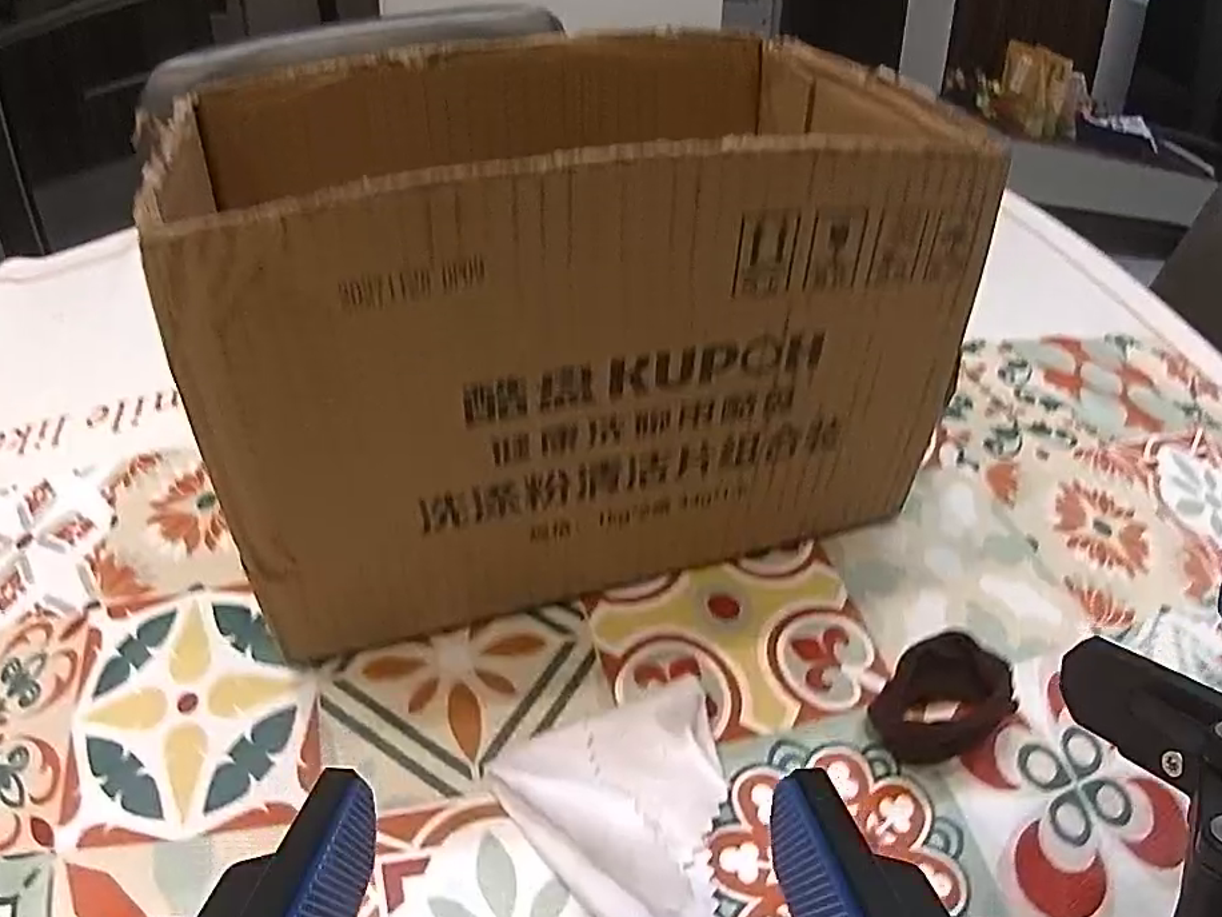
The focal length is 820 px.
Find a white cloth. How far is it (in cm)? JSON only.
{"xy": [617, 826], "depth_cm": 19.8}
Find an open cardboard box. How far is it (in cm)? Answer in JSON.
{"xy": [570, 363], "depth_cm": 19.9}
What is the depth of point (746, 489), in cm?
25.6
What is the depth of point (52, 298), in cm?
45.4
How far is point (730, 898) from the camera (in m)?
0.206
